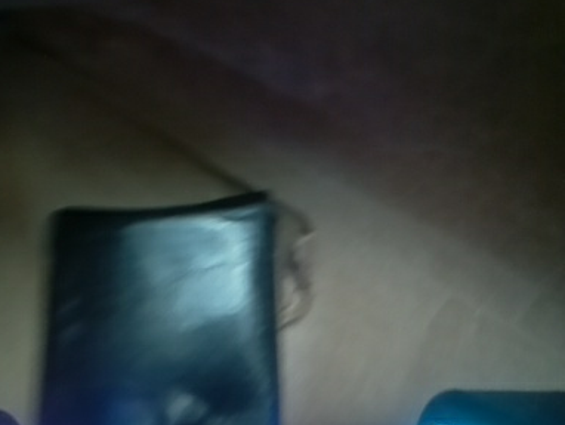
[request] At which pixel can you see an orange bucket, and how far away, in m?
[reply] I can't spot any orange bucket.
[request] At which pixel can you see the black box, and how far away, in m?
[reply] column 164, row 336, 0.080 meters
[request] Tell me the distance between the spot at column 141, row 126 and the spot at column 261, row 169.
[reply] 0.029 meters
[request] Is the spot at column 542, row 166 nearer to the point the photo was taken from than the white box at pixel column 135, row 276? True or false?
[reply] I can't find the white box in this picture.
